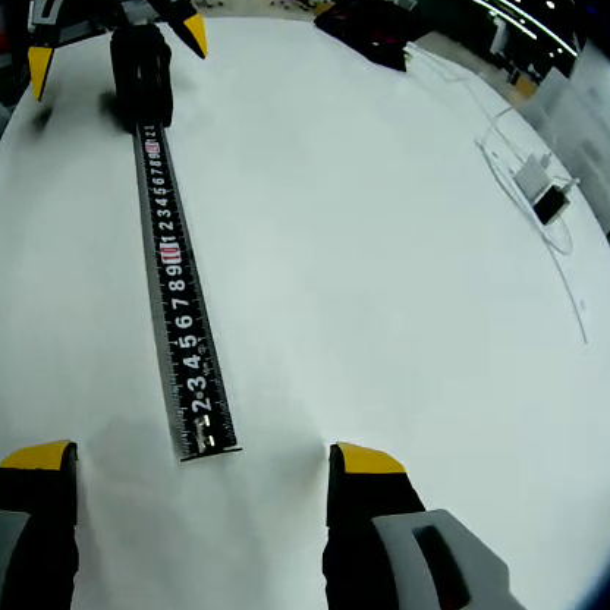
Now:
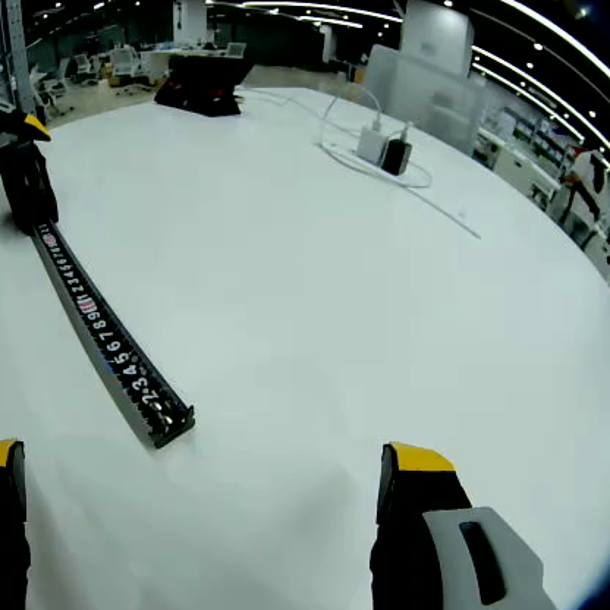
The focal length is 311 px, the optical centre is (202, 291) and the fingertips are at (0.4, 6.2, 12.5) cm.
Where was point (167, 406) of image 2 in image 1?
[215, 426]
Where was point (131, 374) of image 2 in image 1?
[191, 367]
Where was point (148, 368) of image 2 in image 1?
[213, 370]
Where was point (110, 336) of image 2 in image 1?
[184, 306]
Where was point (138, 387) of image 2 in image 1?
[193, 388]
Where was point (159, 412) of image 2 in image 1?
[202, 430]
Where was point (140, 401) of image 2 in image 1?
[188, 406]
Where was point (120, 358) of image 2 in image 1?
[186, 341]
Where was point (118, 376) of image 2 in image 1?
[175, 365]
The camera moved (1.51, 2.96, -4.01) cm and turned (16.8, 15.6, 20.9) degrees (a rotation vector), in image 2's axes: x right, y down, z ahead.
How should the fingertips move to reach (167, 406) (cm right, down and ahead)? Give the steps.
Match in image 1: (215, 426)
Lens distortion: small
With the camera's turn undone = (215, 426) rotated by (-16.8, -15.6, -20.9) degrees = (201, 553)
Shift in y = 553 - 406 = 147 px
Pixels from centre = 553 - 291 = 262 px
Depth = (focal length * move down - pixels from centre * move ahead) / shift = (311 * 2.96 - 262 * (-4.01)) / 147 = (920.56 - (-1050.62)) / 147 = 1971.18 / 147 = 13.4 cm
Right of the camera ≈ -1.6 cm
Down from the camera ≈ 5.2 cm
From the fingertips = (right, down, depth) - fingertips = (-1.6, 5.2, 13.4) - (0.4, 6.2, 12.5) = (-2.0, -1.0, 0.9) cm
Between the fingers? maybe
